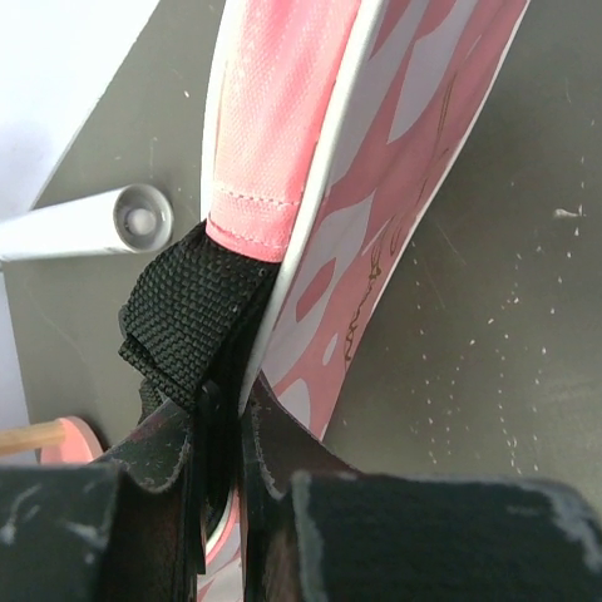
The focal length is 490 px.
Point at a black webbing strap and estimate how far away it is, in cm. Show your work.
Location: (200, 297)
Endpoints: (131, 296), (246, 359)
Size in pixels = sqrt((246 - 131)^2 + (359 - 296)^2) = 131 px
Real size ≈ 2.7 cm
Depth = focal length * real size / size in pixels = 490 * 2.7 / 131 = 10.1 cm
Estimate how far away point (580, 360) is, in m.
0.240
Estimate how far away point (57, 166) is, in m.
0.694
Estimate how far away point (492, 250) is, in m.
0.269
